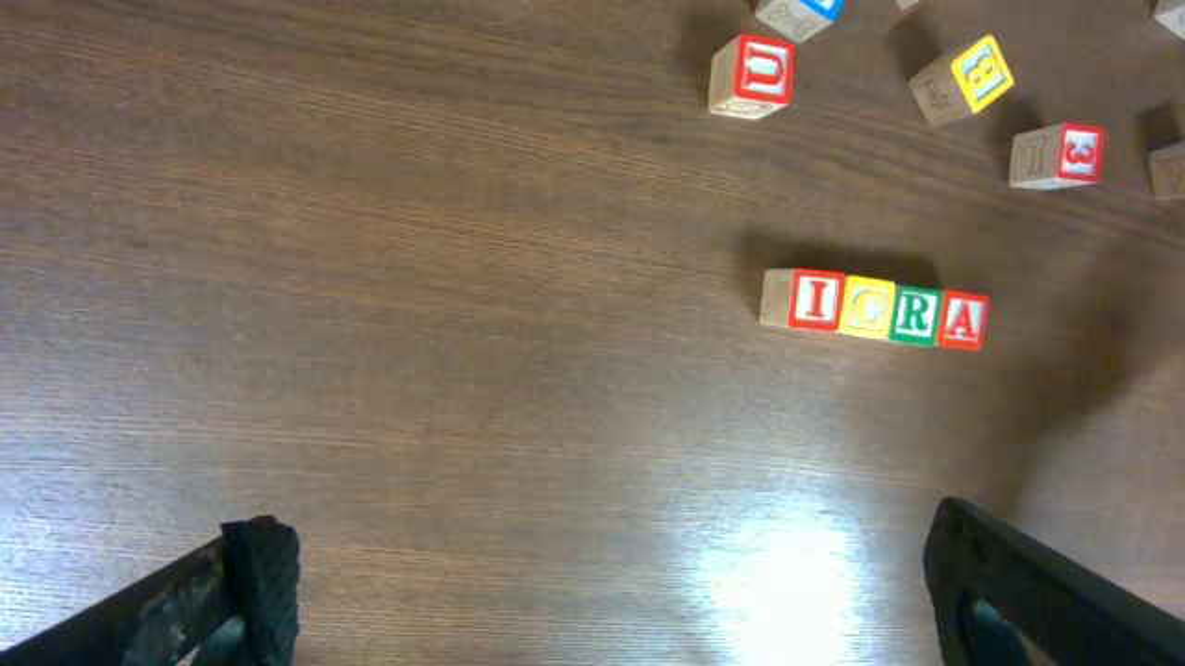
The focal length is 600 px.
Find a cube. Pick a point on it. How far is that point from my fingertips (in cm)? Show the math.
Where the fingertips would meet: at (587, 546), depth ≈ 9.5 cm
Cube: at (1056, 150), depth ≈ 33.0 cm
Ahead = object depth - fingertip depth = 33.0 - 9.5 = 23.5 cm
Right of the fingertips ≈ 25.7 cm
Down from the fingertips ≈ -13.5 cm
Straight-line distance = sqrt(ahead^2 + right^2 + down^2) = sqrt(23.5^2 + 25.7^2 + (-13.5)^2) = 37.3 cm
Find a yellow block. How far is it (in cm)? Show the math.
Pixel: (871, 295)
Opposite edges: (863, 335), (872, 280)
Size in the image = sqrt((872 - 863)^2 + (335 - 280)^2) = 56 px
Real size ≈ 2.9 cm
Depth = focal length * real size / size in the image = 600 * 2.9 / 56 = 31.1 cm
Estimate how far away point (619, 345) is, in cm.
31.5
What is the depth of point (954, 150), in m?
0.348
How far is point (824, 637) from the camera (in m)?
0.363
